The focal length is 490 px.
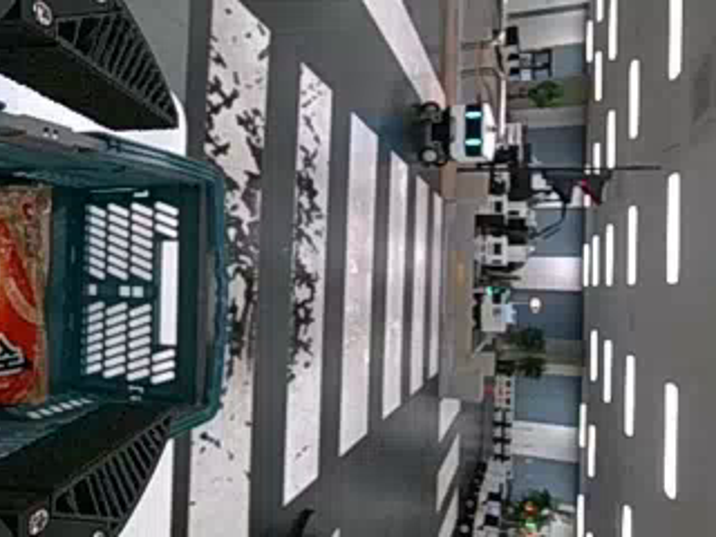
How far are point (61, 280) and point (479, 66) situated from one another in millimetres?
6920

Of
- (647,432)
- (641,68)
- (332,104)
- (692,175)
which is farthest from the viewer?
(641,68)

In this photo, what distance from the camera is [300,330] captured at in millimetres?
2560

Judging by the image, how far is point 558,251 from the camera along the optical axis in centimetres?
1400.3

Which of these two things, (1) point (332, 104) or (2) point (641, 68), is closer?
(1) point (332, 104)

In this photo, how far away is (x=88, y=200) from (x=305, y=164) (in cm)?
218.5

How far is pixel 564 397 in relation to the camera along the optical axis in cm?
1366.9

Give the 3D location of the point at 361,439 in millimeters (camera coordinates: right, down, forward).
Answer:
(24, 1239, 3508)

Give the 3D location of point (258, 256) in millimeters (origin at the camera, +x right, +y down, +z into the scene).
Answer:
(-439, -54, 2147)

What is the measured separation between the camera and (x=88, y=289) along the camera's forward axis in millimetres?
439

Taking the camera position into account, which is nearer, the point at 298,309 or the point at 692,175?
the point at 298,309

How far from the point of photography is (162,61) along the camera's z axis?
156.0cm

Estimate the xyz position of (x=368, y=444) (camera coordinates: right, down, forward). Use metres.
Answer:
(0.076, 1.326, 3.657)

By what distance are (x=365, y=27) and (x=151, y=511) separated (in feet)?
11.390

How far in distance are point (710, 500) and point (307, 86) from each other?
15.733 feet

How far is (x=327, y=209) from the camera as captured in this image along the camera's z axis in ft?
9.374

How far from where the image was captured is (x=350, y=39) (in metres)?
3.121

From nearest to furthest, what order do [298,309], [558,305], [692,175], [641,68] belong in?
1. [298,309]
2. [692,175]
3. [641,68]
4. [558,305]

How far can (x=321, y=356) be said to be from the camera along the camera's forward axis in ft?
9.243

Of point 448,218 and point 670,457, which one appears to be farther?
point 448,218

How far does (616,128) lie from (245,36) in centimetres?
899.7

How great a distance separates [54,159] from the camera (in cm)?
30.6

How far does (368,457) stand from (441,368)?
300.9 centimetres
